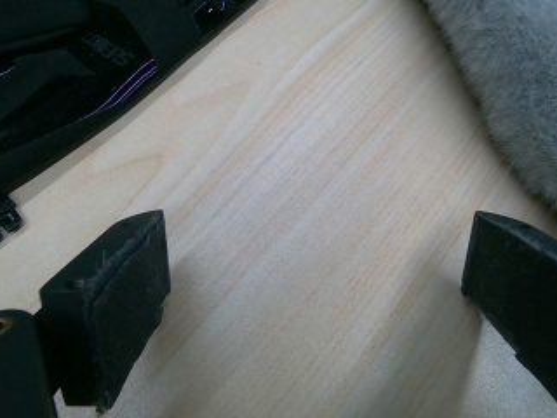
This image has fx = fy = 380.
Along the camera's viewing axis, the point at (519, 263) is 2.9 inches out.
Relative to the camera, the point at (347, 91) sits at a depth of 5.3 inches.
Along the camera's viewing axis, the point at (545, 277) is 2.7 inches out.
